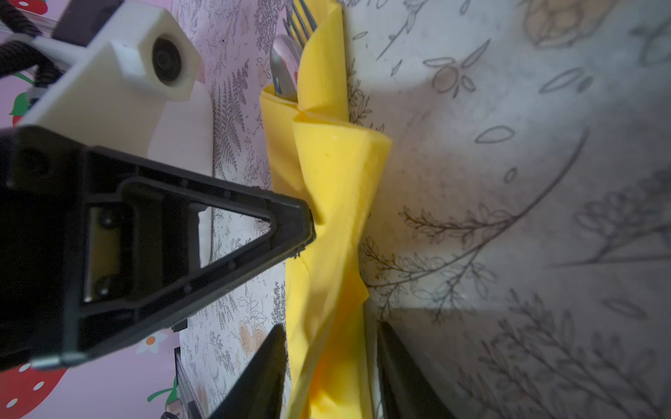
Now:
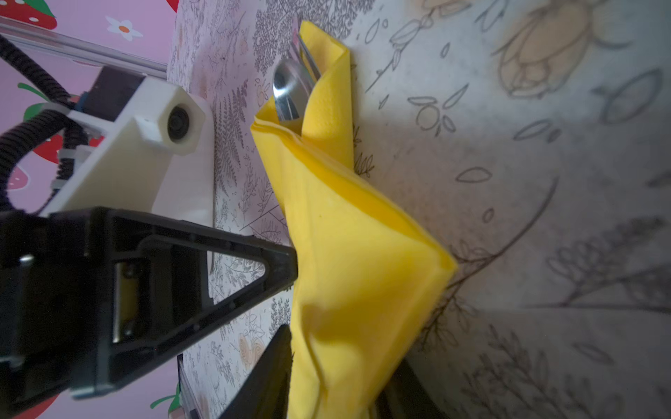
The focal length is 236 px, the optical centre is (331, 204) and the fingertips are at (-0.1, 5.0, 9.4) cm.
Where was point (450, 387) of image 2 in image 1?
[466, 356]
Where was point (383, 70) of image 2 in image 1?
[397, 35]
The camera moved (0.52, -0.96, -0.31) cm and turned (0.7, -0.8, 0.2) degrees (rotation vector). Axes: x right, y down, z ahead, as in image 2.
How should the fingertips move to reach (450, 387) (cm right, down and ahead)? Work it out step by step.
In image 1: (466, 356)
Lens distortion: small, but non-square pixels can throw off triangulation
Estimated depth ≈ 7.5 cm
Right of the camera ≈ 3.8 cm
Down from the camera ≈ 5.5 cm
Offset = (right, down, depth) - fingertips = (3.8, 5.5, 7.5) - (-0.1, 5.0, 9.4) = (3.9, 0.5, -1.9) cm
Between the fingers? maybe
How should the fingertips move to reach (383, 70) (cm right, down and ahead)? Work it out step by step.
In image 1: (397, 35)
Lens distortion: small
Without the rotation = (397, 35) rotated by (-0.7, 0.8, -0.2) degrees = (399, 38)
Shift in y = 38 - 70 = -32 px
Pixels from centre = 38 - 204 = -166 px
Depth = (focal length * move down - pixels from centre * move ahead) / shift = (236 * (-0.96) - (-166) * (-0.31)) / (-32) = (-226.56 - 51.46) / (-32) = -278.02 / (-32) = 8.7 cm
Right of the camera ≈ 1.9 cm
Down from the camera ≈ -4.6 cm
Offset = (right, down, depth) - fingertips = (1.9, -4.6, 8.7) - (-0.1, 5.0, 9.4) = (2.0, -9.6, -0.7) cm
Between the fingers? no
